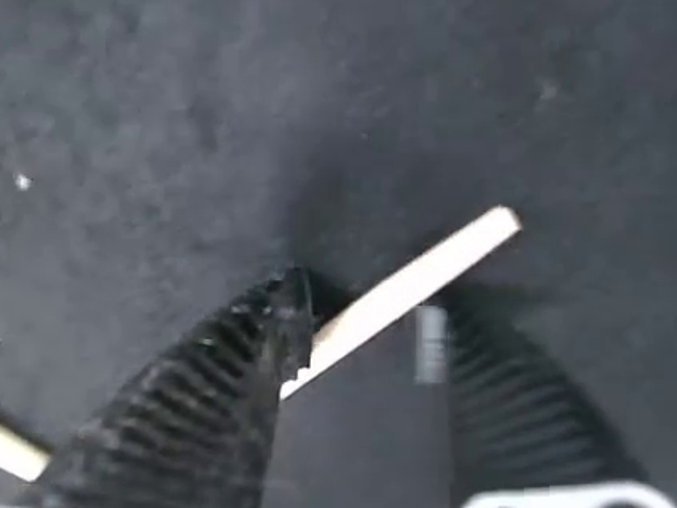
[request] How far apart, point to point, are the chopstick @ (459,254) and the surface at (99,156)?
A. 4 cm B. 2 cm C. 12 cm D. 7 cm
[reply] D
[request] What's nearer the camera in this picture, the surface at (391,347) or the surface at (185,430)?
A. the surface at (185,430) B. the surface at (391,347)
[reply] A
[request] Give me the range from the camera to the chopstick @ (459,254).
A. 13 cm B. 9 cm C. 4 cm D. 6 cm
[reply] A
